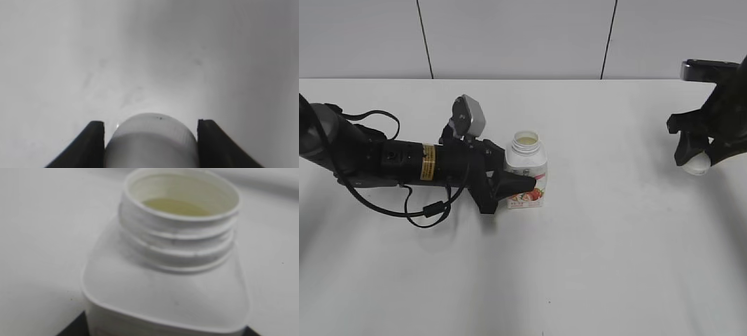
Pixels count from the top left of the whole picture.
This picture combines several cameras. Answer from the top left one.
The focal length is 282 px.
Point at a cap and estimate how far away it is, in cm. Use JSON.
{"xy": [151, 161], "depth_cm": 10.8}
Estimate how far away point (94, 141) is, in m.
0.099
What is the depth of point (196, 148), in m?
0.113
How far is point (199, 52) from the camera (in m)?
0.162
